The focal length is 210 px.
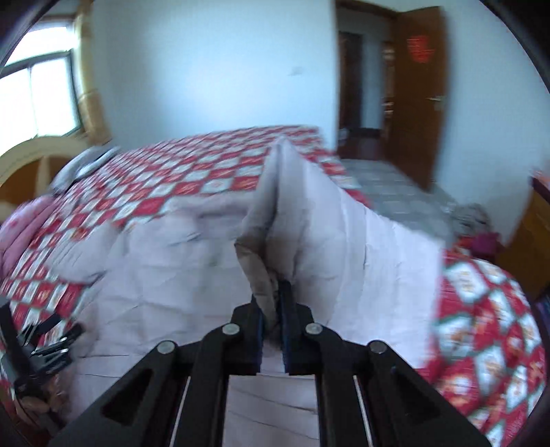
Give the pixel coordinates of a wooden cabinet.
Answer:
(533,234)

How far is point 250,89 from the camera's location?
5.769 feet

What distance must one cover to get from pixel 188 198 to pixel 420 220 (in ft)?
5.344

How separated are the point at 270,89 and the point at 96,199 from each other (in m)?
1.837

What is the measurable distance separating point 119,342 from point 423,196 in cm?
224.3

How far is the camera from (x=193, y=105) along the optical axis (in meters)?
1.801

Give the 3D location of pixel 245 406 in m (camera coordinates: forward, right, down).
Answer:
(0.153, -0.023, 0.170)

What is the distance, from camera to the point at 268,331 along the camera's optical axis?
0.094m

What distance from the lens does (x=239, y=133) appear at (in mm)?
1126

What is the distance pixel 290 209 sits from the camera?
0.408 feet

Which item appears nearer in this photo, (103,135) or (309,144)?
(309,144)

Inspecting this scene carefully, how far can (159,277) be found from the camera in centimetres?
29.4

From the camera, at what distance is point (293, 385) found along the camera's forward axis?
0.171m

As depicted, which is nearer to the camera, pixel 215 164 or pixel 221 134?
pixel 215 164

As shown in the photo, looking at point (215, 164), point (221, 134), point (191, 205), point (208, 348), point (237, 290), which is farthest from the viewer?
point (221, 134)

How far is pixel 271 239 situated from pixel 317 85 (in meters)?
2.237

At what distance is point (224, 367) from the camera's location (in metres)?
0.060

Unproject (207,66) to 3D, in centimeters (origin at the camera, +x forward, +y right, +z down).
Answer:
(156.4, -60.8, -163.7)
